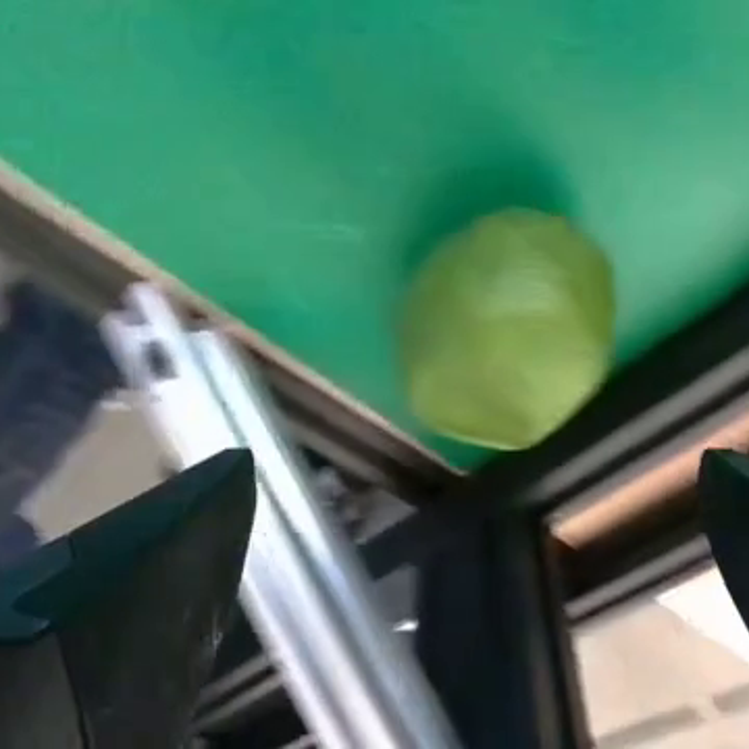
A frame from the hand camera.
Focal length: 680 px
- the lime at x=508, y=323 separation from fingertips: 3.3 centimetres
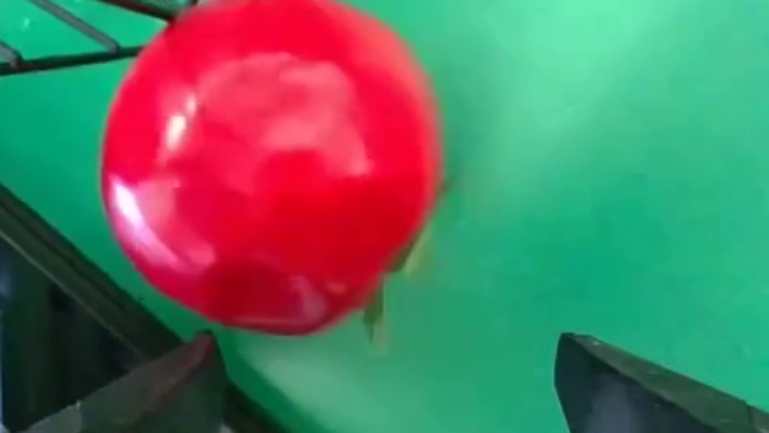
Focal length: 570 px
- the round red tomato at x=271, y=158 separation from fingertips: 4.4 centimetres
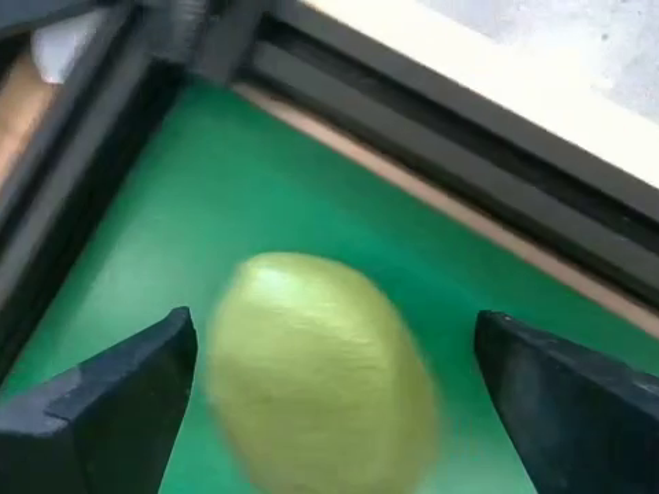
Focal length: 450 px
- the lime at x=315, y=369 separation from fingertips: 2.4 centimetres
